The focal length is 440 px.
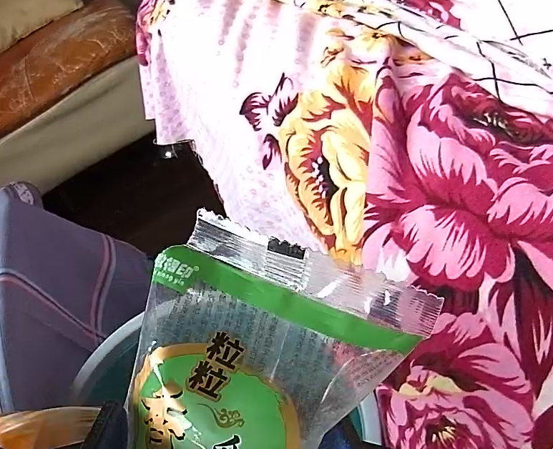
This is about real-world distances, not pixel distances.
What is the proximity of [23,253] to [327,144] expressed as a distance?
0.986 feet

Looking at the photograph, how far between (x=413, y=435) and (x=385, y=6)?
0.281 metres

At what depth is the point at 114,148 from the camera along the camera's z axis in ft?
3.442

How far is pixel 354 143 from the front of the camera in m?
0.231

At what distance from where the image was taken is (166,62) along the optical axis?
46.2 cm

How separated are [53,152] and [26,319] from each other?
2.479 feet

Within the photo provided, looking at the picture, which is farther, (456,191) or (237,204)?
(237,204)

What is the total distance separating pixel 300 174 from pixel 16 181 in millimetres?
929

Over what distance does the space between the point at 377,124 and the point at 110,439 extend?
0.611ft

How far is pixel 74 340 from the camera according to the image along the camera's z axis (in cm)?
37.6

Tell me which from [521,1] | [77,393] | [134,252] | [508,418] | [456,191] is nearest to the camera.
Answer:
[508,418]

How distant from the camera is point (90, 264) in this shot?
47.2cm

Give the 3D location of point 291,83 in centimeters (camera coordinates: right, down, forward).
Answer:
(1.1, -9.1, 27.2)

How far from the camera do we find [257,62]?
316 millimetres

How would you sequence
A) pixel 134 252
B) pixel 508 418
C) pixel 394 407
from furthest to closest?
pixel 134 252 → pixel 394 407 → pixel 508 418

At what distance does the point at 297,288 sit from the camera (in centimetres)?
11.2

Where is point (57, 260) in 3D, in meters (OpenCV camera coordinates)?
(-0.226, 0.032, 0.415)

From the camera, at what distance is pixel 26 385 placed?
0.266m

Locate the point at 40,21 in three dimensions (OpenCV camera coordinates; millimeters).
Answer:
(-664, -638, 1077)

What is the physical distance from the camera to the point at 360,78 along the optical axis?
0.249m

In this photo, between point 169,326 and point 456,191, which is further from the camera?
point 456,191

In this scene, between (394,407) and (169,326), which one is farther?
(394,407)

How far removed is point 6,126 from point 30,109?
6.8 cm
